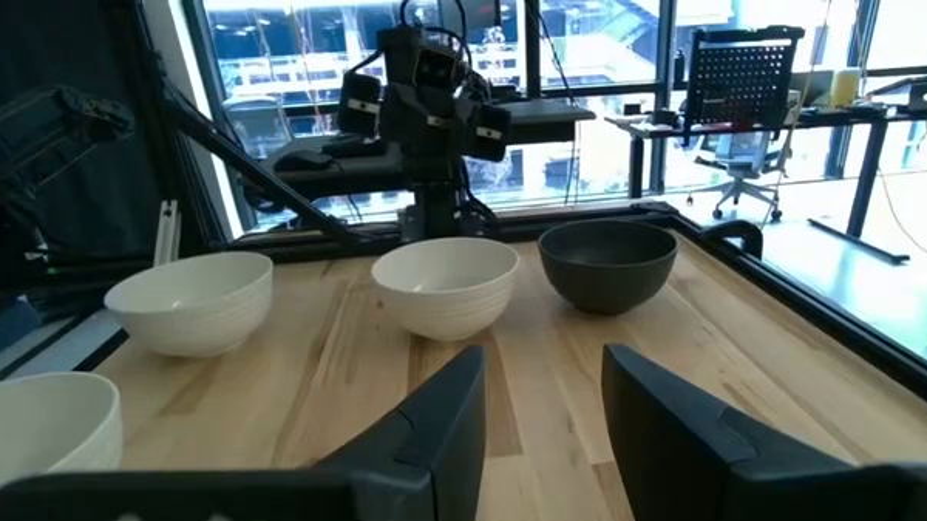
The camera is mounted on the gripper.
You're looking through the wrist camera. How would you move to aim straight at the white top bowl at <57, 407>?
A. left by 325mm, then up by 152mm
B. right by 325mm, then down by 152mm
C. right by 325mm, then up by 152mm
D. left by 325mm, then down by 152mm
D. left by 325mm, then down by 152mm
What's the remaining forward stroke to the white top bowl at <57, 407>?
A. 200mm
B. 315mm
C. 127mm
A. 200mm
